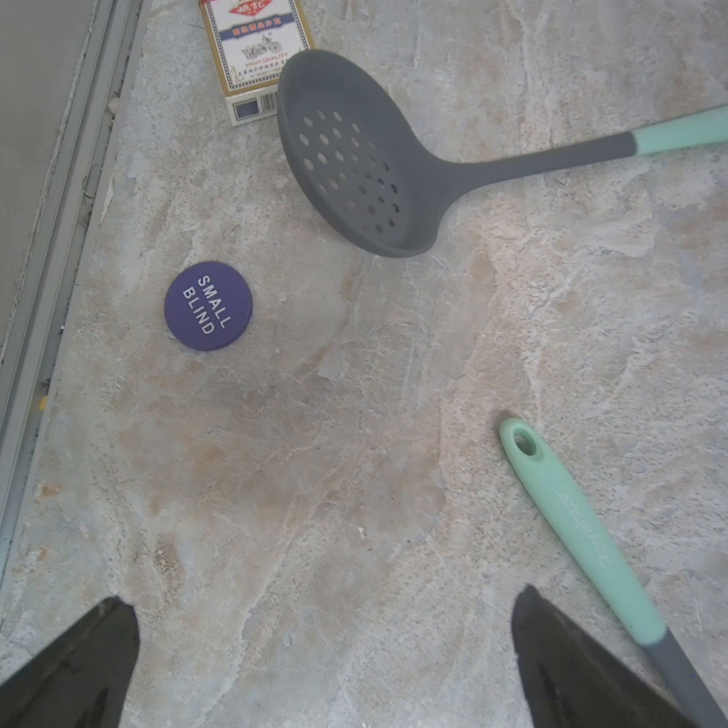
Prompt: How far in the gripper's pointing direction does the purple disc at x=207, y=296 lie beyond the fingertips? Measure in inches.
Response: 6.0 inches

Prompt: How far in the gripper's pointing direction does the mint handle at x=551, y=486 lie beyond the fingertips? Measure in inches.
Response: 3.3 inches

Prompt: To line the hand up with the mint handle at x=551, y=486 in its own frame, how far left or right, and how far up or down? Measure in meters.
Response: Right: 0.102 meters, down: 0.036 meters

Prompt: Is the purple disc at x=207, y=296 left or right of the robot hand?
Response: Left

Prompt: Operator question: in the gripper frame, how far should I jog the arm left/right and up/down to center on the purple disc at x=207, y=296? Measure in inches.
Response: Left: 2.5 inches, up: 1.1 inches

